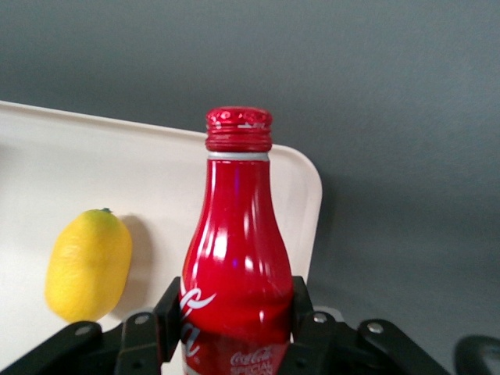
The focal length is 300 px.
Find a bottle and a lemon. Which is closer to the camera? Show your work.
Bottle: pixel (237, 285), depth ≈ 11.4 cm
Lemon: pixel (89, 265), depth ≈ 20.1 cm
Comparison: 11.4 < 20.1
Closer: bottle
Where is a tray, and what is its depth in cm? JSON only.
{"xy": [68, 163], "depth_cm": 25.8}
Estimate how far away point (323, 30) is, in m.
0.246
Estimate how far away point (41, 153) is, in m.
0.262
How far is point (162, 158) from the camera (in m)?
0.250
